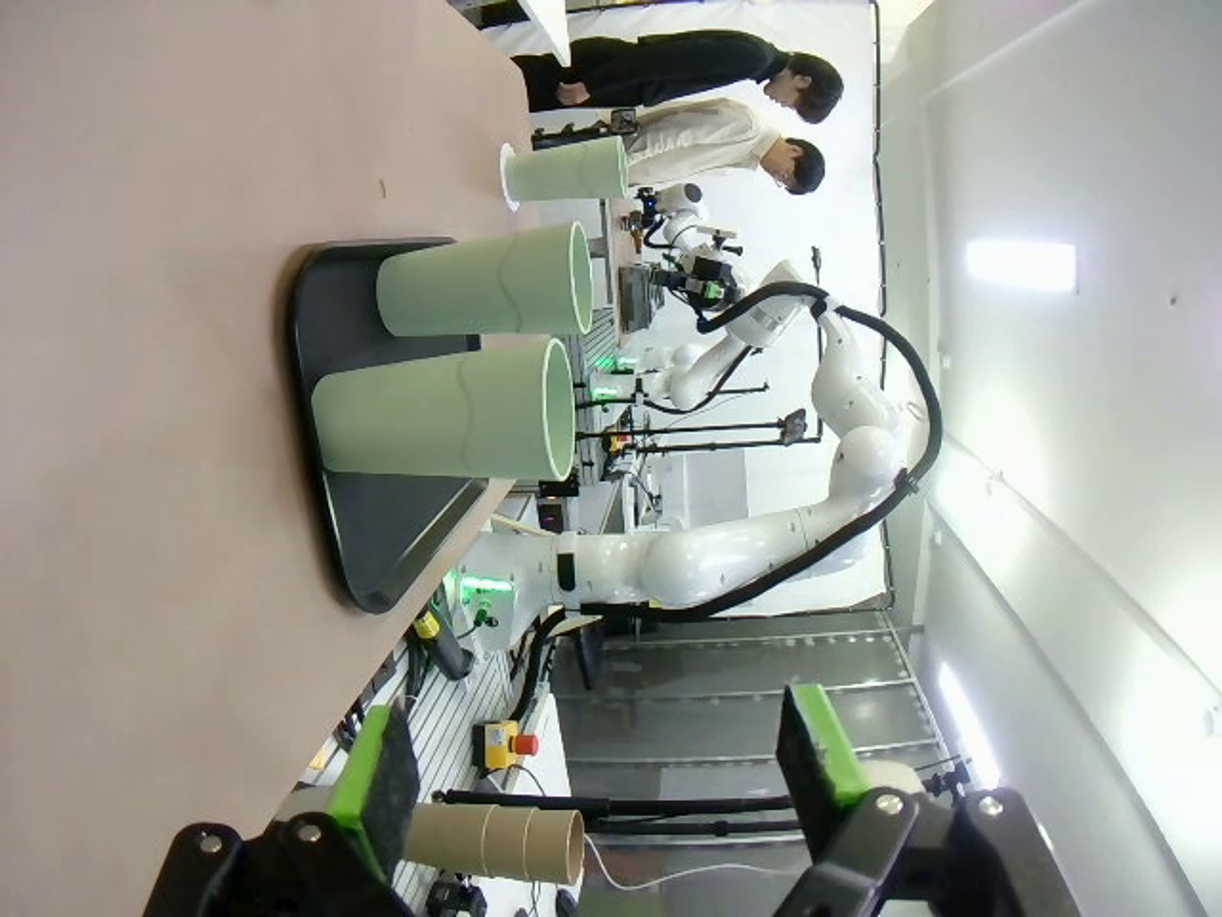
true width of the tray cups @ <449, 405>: 72 mm
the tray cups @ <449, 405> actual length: 165 mm
